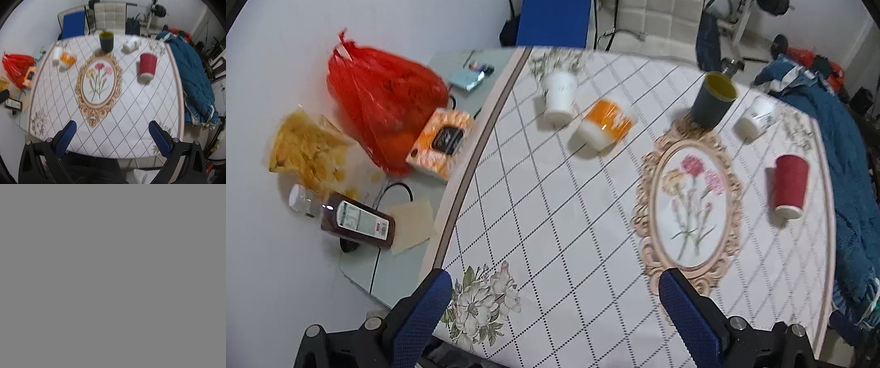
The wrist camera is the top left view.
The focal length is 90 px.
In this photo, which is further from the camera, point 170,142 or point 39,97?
point 39,97

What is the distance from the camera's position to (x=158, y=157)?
2.699ft

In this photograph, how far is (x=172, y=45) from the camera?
974 mm

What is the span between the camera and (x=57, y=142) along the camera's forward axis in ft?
0.203

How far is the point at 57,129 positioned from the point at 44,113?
4.73 inches

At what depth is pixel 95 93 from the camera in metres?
0.362

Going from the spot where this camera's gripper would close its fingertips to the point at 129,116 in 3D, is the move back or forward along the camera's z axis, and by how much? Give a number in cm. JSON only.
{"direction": "forward", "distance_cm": 20.5}

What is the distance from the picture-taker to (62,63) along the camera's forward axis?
0.352m

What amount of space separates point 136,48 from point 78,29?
2.599ft

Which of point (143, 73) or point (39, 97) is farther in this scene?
point (39, 97)

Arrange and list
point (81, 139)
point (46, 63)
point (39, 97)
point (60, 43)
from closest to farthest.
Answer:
point (81, 139)
point (39, 97)
point (46, 63)
point (60, 43)

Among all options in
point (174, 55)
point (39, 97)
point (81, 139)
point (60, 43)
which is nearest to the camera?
point (81, 139)

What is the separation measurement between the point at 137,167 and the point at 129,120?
0.980m

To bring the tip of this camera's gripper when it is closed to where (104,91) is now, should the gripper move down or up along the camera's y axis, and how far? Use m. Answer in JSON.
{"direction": "up", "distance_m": 0.056}

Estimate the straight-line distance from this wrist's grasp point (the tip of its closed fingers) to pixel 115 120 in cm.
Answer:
21.0

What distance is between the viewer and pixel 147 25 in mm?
1380

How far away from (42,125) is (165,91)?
63.3cm

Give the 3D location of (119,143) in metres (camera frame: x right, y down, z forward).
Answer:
(0.030, 0.184, 0.305)

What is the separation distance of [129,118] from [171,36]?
1575 millimetres

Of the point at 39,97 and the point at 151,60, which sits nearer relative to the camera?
the point at 151,60

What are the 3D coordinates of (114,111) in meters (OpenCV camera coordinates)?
(0.010, 0.062, 0.340)

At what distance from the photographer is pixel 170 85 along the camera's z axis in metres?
0.367

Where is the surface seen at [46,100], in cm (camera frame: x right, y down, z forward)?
(-33.6, 2.0, 35.7)

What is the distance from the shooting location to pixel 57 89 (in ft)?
1.216

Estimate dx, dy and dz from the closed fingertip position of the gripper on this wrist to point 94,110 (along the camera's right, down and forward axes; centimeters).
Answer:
(-7.1, 2.1, 21.3)

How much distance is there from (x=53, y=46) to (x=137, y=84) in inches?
25.39

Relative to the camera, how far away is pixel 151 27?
1579mm
